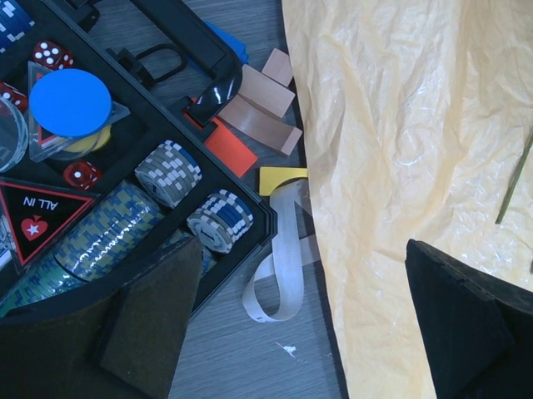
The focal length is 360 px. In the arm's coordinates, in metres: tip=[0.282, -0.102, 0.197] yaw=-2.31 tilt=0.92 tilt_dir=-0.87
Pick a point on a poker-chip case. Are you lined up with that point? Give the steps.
Poker-chip case: at (65, 18)
Going straight down, the gripper lands at: (275, 230)
Gap right in the picture ≈ -0.149 m
Gap up in the picture ≈ 0.151 m
Picture right, in the arm's axes = (cos(yaw), sin(yaw)) = (cos(-2.31), sin(-2.31)) = (-0.674, -0.739)
Picture up, in the arm's axes = (-sin(yaw), cos(yaw)) = (0.739, -0.674)
Move = gap right * picture right + gap up * picture up = -0.149 * (-0.674, -0.739) + 0.151 * (0.739, -0.674) = (0.212, 0.008) m
Goal = tip + move = (0.282, -0.102) + (0.212, 0.008) = (0.494, -0.094) m
Distance to move = sqrt(0.212^2 + 0.008^2) = 0.212 m
Lined up (within 0.02 m)? 0.212 >= 0.02, so no
